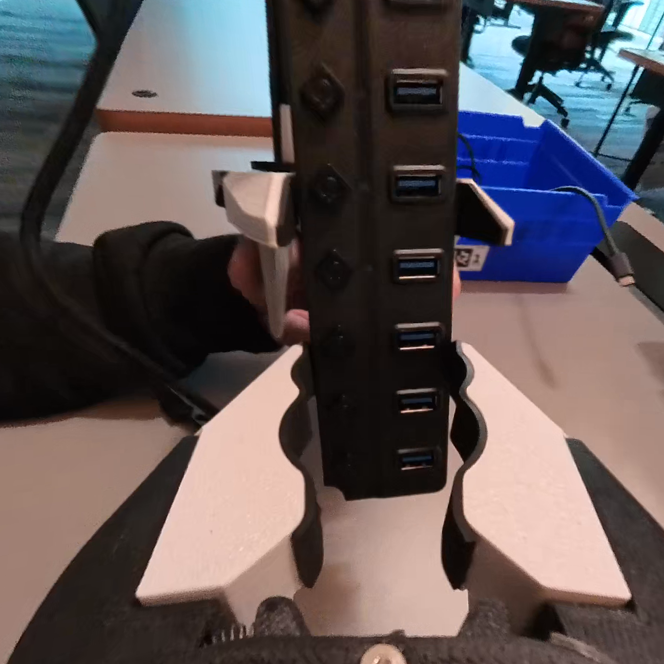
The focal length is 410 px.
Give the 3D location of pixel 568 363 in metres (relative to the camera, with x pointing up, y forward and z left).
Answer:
(-0.029, 0.346, -0.214)

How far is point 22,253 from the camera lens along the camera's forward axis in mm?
274

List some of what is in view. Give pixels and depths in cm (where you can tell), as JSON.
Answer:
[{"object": "dark cable", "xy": [604, 232]}, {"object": "blue bin", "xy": [541, 211], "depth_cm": 37.2}, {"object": "grey table", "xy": [583, 371], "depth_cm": 34.1}, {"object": "black sleeve", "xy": [25, 308], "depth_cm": 26.4}, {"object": "hub", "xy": [354, 266], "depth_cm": 12.8}]

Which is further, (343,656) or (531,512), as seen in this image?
(531,512)

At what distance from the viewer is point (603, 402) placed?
0.31 metres

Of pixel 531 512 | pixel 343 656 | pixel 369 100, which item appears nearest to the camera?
pixel 343 656

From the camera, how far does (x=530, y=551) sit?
60 millimetres

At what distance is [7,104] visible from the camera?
2.79m

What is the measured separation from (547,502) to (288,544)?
0.154 feet

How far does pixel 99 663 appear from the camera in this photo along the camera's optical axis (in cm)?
5.3

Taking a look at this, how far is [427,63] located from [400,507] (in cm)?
22.3

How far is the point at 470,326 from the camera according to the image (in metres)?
0.38

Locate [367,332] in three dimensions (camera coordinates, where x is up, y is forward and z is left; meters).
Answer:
(-0.001, 0.132, -0.012)

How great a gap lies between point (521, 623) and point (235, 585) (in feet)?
0.15

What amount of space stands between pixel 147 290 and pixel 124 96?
0.56 meters

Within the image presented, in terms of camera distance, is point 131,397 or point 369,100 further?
point 131,397

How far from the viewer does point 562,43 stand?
10.136 feet

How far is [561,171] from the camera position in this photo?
0.48 meters
